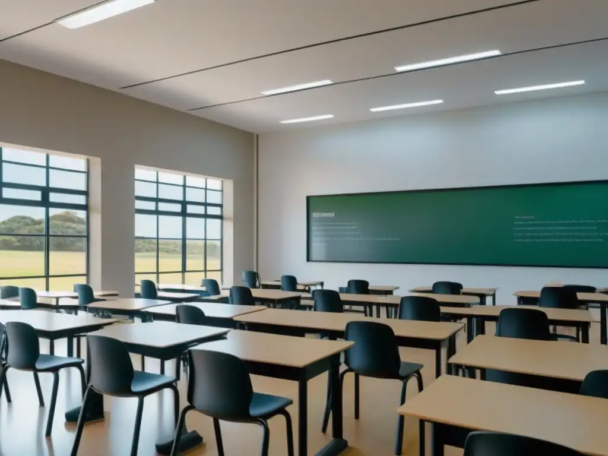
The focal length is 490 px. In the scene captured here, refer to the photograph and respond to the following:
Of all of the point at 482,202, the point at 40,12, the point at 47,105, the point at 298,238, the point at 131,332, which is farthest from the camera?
the point at 298,238

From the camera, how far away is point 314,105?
8781mm

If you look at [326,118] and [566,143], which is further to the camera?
[326,118]

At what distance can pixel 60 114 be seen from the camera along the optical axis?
7336 millimetres

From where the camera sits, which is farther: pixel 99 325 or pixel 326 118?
pixel 326 118

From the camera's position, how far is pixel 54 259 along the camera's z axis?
7551 millimetres

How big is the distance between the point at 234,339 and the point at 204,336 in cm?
21

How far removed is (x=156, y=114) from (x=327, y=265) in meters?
4.43

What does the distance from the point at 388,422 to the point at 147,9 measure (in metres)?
4.58

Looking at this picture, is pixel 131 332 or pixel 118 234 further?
pixel 118 234

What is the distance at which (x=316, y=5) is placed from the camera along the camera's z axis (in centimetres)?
505

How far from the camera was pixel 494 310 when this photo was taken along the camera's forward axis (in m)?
4.53

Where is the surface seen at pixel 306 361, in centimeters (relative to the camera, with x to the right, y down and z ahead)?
(1, 67, 246)

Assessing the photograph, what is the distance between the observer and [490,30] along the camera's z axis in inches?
224

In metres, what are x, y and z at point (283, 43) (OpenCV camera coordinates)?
(-0.25, -2.26, 6.02)

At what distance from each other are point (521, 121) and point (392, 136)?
2.33 metres

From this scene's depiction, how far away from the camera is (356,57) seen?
6.51 metres

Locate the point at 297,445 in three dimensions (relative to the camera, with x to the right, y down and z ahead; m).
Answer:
(-0.04, 1.39, 3.14)

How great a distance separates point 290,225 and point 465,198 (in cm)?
371

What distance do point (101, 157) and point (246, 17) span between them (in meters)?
3.87

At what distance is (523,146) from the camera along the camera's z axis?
849cm

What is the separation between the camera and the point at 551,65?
22.4ft

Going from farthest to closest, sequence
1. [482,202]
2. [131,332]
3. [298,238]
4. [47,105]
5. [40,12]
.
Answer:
[298,238], [482,202], [47,105], [40,12], [131,332]
